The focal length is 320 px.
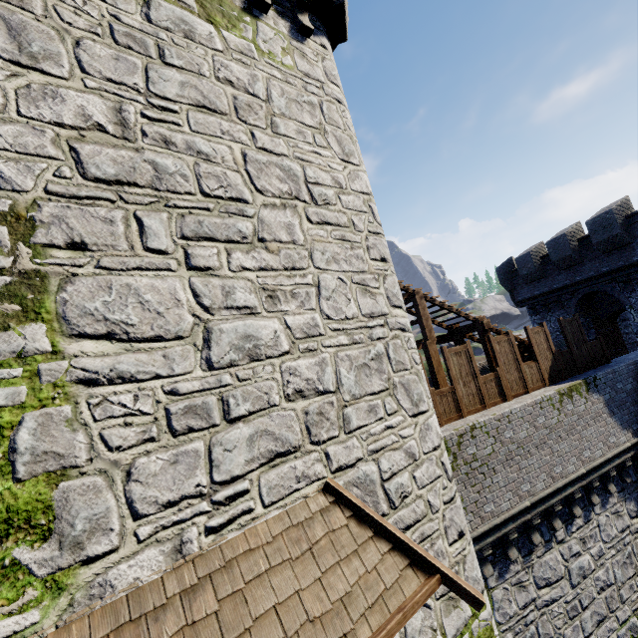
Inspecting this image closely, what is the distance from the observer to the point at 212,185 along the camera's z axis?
4.37 m

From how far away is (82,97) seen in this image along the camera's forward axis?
367 cm

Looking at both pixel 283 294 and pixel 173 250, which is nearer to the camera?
pixel 173 250

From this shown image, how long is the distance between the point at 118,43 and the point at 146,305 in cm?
354

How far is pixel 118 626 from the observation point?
2604 mm

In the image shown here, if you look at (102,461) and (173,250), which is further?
(173,250)

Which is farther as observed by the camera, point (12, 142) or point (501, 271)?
point (501, 271)

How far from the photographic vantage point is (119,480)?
2947 mm

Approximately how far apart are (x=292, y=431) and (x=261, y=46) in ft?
21.6

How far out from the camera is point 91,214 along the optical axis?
11.2 ft

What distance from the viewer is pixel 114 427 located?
3031 millimetres

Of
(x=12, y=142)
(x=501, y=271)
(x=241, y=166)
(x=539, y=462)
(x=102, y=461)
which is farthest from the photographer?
(x=501, y=271)

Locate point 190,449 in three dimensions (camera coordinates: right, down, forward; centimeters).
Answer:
(-135, 137, 336)

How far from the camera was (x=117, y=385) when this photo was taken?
313 cm

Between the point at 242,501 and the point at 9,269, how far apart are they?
3215mm

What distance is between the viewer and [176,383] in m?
3.45

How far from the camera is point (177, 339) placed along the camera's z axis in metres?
3.58

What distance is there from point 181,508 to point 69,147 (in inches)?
157

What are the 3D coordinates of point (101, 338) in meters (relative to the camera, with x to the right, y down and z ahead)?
(-2.16, 0.19, 3.16)

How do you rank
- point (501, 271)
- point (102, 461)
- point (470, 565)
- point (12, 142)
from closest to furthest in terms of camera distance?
point (102, 461), point (12, 142), point (470, 565), point (501, 271)

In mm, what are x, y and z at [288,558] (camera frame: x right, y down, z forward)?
(-324, 2557, 3402)

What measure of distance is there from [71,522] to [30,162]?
11.2 ft

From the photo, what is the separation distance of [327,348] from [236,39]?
5439 millimetres
